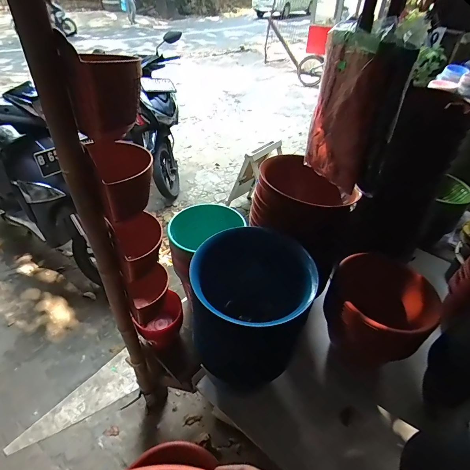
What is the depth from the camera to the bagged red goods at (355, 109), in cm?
61.2
